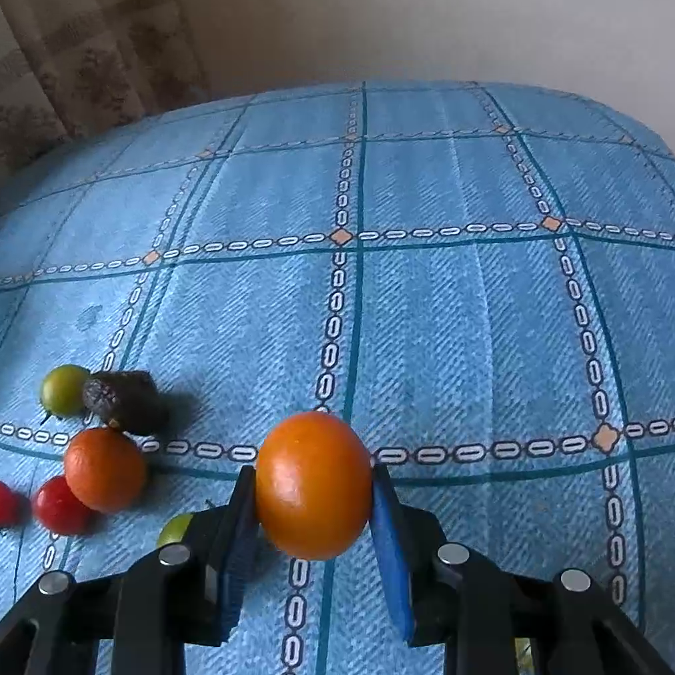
Operator: Give your best guess for how wide the large orange near (315, 478) is. Give it in mm.
Robot: 31 mm.
Operator: Where along the depth axis is the small red fruit near (59, 511), counting from the camera in mm?
Robot: 152 mm.
Operator: How far is the large orange near (315, 478) from me, looking through this camera in mm?
Robot: 100 mm.
